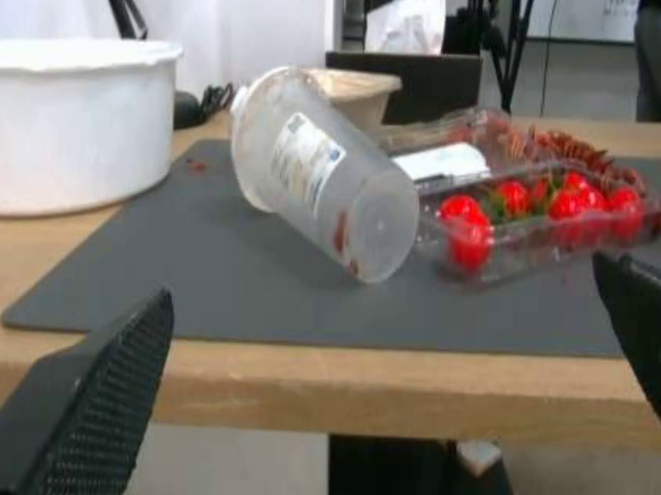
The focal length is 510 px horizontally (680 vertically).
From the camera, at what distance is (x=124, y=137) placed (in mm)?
429

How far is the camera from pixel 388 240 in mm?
331

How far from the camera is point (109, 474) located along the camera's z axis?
0.09 m

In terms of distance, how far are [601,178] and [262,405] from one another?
337mm

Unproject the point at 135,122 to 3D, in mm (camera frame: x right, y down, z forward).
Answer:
(-166, -80, 431)

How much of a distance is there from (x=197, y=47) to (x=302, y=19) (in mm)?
181

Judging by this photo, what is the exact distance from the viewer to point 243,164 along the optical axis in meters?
0.40

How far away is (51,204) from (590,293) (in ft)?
1.37

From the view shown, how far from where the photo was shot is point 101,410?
8.9 centimetres

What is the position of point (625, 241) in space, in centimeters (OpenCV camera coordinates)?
(22.5, -0.4, 38.2)

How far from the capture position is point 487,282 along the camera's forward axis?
33.6 centimetres

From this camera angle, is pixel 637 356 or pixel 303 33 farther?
pixel 303 33

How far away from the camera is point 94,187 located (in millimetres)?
431

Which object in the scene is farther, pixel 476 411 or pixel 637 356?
pixel 476 411

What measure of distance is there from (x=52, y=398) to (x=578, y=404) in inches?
9.59

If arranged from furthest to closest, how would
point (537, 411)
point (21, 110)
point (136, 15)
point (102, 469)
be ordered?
1. point (136, 15)
2. point (21, 110)
3. point (537, 411)
4. point (102, 469)

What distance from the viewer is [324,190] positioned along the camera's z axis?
1.070 ft

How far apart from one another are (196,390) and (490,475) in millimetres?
1093

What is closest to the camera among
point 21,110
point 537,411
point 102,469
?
point 102,469

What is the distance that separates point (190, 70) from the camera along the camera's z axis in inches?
33.84

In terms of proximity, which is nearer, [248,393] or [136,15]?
[248,393]

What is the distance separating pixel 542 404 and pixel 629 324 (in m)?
0.16

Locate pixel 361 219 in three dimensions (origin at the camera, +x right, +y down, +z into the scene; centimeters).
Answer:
(1.9, -1.3, 31.5)
